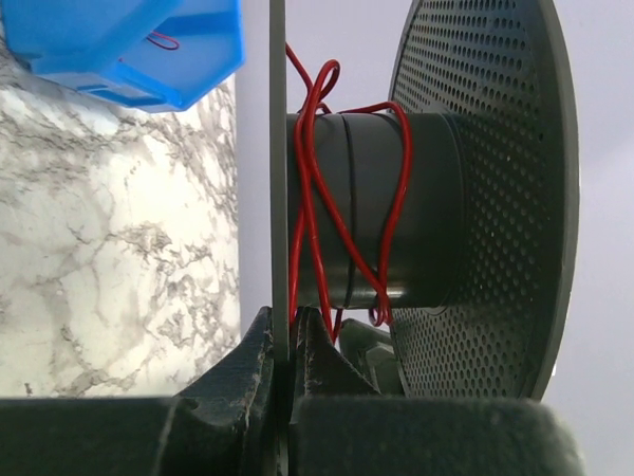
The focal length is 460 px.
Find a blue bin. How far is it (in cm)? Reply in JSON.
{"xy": [78, 39], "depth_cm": 25.6}
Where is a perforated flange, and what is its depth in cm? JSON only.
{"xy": [483, 60], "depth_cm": 14.2}
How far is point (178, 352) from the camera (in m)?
0.510
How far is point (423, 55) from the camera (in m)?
0.188
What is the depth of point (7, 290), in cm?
26.0
